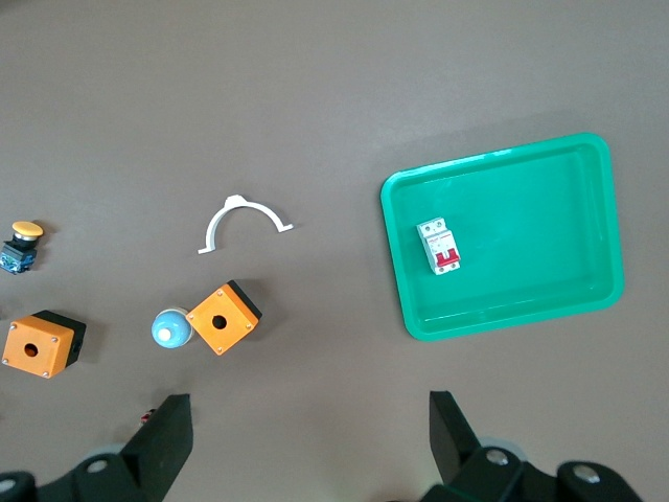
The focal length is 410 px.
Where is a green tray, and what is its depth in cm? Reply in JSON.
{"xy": [528, 209], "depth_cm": 61.2}
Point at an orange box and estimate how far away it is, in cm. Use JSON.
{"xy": [226, 316], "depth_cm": 59.1}
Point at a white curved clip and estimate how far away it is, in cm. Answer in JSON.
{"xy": [235, 201], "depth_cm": 61.4}
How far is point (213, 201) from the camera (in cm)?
62.9
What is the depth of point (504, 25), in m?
0.574
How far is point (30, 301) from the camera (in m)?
0.666
